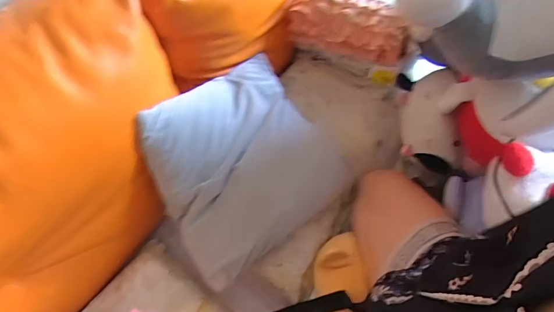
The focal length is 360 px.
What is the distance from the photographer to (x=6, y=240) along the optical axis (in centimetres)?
51.8

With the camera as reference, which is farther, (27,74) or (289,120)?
(289,120)

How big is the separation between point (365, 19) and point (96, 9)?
523 millimetres

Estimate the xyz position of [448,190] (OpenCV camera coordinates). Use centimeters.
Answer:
(34.8, 6.9, 73.9)

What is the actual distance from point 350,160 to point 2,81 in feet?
2.154

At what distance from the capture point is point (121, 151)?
60.9 cm

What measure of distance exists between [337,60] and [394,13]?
19.9 centimetres

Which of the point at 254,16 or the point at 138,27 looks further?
the point at 254,16

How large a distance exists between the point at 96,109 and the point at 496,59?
59.5 cm

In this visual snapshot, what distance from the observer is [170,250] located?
76.3 centimetres

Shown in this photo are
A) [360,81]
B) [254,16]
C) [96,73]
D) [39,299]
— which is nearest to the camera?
[96,73]

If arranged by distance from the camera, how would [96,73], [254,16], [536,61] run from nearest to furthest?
[536,61] → [96,73] → [254,16]

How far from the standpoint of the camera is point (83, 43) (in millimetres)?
539

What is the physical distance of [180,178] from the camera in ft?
2.154

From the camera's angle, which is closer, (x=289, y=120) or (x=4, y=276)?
(x=4, y=276)

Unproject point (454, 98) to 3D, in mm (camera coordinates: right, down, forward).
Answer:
(321, -105, 660)

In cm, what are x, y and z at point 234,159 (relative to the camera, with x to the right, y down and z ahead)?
(-8.0, 0.7, 69.1)

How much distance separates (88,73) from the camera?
55.4cm

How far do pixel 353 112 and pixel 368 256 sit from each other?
357mm

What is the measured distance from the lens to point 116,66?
0.577m

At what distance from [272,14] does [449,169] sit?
526 mm

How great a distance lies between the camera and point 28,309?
615 millimetres

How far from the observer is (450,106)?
67.7 cm
